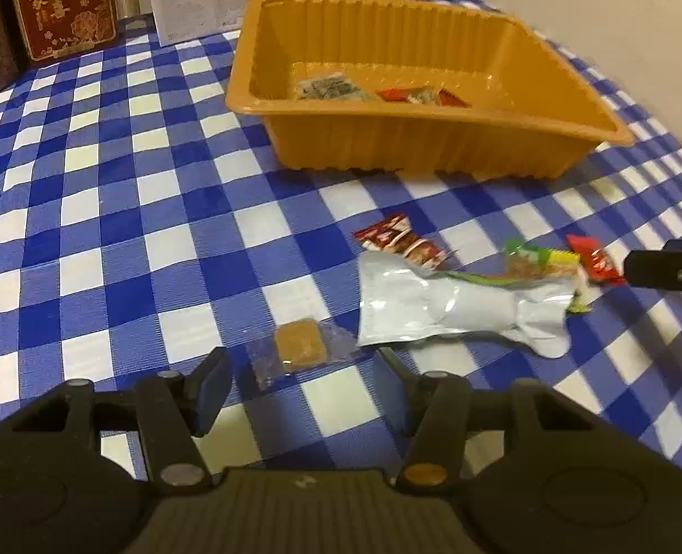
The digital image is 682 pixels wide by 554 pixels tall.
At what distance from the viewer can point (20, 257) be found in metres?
0.20

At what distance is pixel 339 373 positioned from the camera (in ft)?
0.63

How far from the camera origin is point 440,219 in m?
0.25

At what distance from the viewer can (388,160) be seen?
26.0 cm

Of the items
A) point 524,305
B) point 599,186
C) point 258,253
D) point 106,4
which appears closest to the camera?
point 524,305

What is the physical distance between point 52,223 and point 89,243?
3.9 cm

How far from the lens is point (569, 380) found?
0.638 ft

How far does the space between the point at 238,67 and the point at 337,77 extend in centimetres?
10.6

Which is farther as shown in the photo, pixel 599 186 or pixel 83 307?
pixel 599 186

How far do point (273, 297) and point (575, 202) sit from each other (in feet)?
0.77

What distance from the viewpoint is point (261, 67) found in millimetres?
249

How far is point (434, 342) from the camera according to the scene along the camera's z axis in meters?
0.20

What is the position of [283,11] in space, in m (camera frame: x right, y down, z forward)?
(-0.048, -0.240, 0.319)

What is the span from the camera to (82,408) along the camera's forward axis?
0.07m

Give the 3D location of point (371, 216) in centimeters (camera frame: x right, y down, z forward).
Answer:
(1.8, -3.6, 24.8)

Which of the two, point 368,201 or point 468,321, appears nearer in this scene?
point 468,321

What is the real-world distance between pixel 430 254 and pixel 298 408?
104mm
